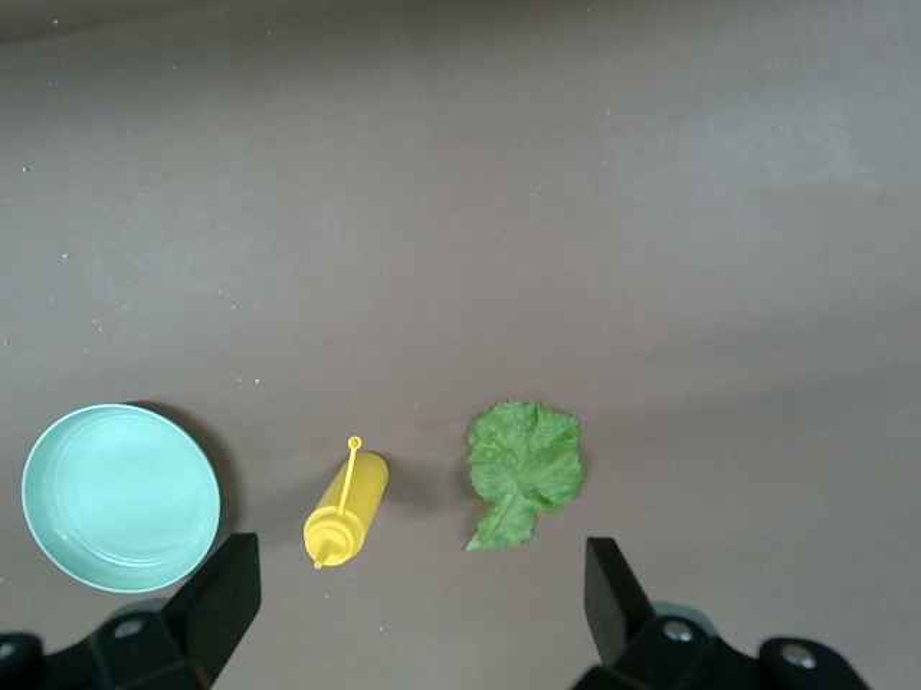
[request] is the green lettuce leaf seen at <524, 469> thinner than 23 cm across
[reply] Yes
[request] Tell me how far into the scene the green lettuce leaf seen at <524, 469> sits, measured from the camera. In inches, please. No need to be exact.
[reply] 22 in
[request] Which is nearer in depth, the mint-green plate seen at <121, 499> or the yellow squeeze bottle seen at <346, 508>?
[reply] The yellow squeeze bottle
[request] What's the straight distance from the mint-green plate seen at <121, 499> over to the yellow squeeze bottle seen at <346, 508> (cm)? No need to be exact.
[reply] 30 cm
